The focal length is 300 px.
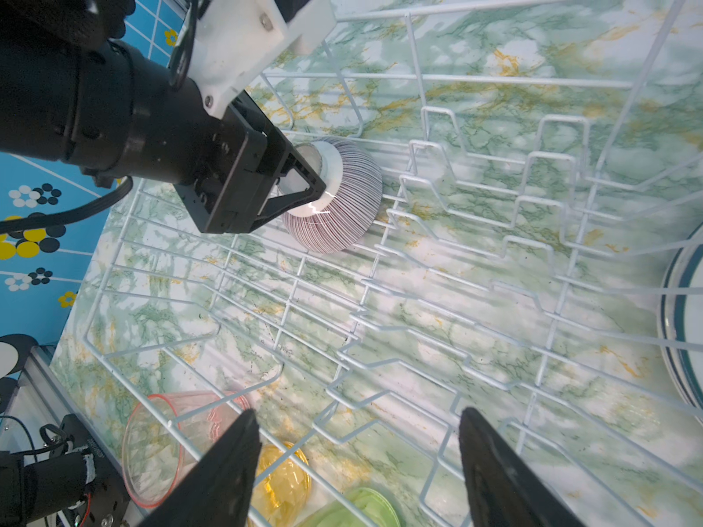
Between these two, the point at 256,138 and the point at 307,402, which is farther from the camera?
the point at 307,402

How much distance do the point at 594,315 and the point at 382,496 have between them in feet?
0.726

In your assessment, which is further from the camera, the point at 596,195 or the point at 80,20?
the point at 596,195

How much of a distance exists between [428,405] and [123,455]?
0.427 metres

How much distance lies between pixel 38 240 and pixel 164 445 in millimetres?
462

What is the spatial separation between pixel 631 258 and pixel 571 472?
15.0cm

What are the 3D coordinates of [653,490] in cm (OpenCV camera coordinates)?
(19.2, 13.7, 18.6)

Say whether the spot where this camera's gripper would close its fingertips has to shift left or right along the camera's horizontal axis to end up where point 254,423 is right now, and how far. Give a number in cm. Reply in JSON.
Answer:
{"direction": "left", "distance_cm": 3.2}

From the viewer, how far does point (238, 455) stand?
8.3cm

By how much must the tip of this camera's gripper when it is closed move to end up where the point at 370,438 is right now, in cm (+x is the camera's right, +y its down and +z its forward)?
(1.6, 10.2, 17.8)

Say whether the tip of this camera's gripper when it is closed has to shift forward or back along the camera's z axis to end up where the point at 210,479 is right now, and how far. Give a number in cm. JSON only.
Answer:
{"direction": "back", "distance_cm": 2.7}

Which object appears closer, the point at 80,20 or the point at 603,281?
the point at 80,20

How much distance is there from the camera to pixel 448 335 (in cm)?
25.8

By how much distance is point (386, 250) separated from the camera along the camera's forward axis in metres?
0.295

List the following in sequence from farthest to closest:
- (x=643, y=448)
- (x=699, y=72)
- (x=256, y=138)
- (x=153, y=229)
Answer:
(x=153, y=229), (x=699, y=72), (x=643, y=448), (x=256, y=138)

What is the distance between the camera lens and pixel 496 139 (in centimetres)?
26.9

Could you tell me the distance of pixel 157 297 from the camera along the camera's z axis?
0.448 metres

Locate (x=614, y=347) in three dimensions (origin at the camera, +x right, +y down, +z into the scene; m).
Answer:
(0.187, 0.056, 0.207)

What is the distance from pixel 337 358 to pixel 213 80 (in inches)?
9.44

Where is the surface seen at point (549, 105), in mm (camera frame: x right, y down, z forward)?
(176, -131, 253)

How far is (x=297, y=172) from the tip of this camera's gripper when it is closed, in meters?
0.157

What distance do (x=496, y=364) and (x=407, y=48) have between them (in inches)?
12.84

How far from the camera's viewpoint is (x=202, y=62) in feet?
0.509

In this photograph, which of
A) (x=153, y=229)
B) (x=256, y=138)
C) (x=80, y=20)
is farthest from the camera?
(x=153, y=229)

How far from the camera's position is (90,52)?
12.3cm

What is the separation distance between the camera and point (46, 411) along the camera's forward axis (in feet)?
1.733

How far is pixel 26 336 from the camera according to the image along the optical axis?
0.585m
